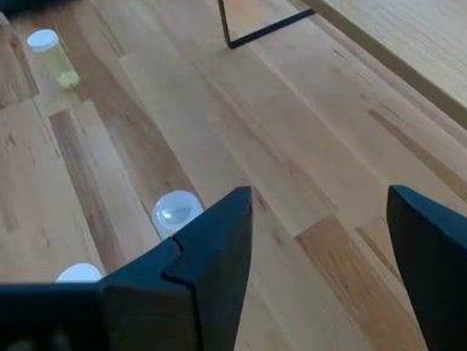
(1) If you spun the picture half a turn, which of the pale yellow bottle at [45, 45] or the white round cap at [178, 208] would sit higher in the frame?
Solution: the white round cap
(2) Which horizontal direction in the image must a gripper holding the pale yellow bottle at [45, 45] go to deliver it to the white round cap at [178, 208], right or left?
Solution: right
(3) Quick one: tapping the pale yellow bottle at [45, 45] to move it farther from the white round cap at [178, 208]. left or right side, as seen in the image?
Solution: right
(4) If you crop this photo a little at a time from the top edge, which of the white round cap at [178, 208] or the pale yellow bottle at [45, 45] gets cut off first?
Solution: the pale yellow bottle
